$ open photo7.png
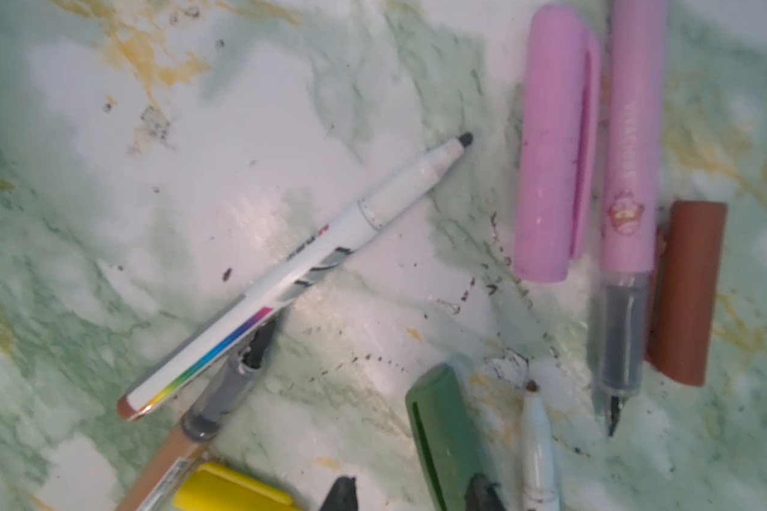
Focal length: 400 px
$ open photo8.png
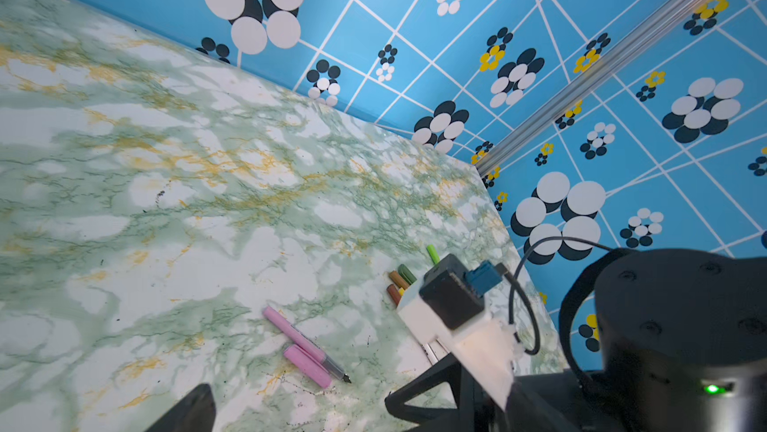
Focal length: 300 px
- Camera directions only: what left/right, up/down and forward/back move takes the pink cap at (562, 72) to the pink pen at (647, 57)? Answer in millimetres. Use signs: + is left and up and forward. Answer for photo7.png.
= -18, 3, -1
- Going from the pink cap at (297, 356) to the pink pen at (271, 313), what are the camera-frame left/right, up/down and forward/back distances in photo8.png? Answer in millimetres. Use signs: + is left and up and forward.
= 30, 39, 8
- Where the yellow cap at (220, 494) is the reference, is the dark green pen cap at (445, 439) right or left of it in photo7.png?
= right
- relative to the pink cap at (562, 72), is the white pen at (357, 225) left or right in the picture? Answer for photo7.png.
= left
